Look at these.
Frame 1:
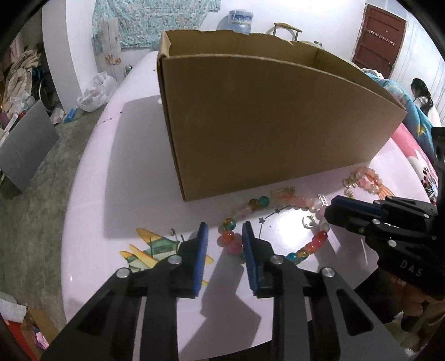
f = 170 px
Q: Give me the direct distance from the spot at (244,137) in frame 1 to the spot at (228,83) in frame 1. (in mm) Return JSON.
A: {"result_mm": 40}
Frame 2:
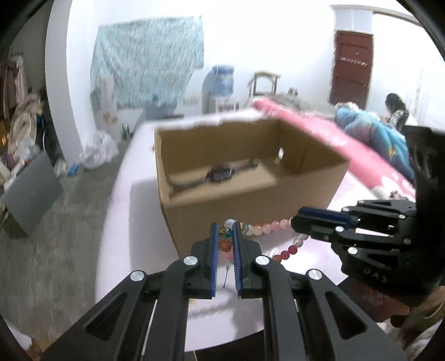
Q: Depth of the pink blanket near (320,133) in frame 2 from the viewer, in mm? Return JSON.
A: {"result_mm": 524}
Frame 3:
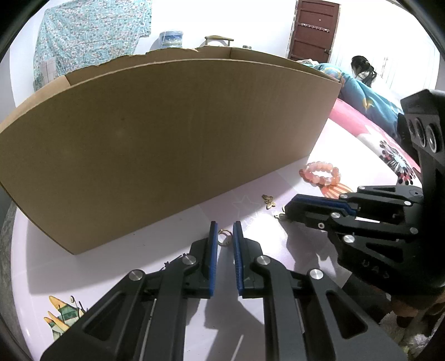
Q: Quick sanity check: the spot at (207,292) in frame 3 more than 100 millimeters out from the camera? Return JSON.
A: {"result": false}
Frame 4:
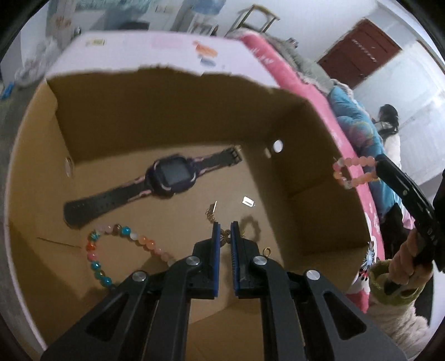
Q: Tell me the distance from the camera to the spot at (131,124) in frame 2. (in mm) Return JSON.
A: {"result_mm": 1760}
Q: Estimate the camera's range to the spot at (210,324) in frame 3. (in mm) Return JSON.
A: {"result_mm": 82}
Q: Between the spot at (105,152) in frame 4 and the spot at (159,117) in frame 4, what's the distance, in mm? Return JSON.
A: {"result_mm": 74}
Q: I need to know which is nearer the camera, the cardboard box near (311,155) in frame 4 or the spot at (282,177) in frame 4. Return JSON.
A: {"result": "cardboard box near (311,155) in frame 4"}
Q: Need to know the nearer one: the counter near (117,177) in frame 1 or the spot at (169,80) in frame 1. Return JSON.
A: {"result": "spot at (169,80) in frame 1"}
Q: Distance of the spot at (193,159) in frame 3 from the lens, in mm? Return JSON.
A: {"result_mm": 99}
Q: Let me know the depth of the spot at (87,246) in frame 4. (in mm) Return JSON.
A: {"result_mm": 119}
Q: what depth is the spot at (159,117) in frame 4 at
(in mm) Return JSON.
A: {"result_mm": 147}
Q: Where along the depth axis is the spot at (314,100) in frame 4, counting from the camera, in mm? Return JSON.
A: {"result_mm": 445}
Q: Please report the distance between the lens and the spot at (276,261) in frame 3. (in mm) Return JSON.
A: {"result_mm": 74}
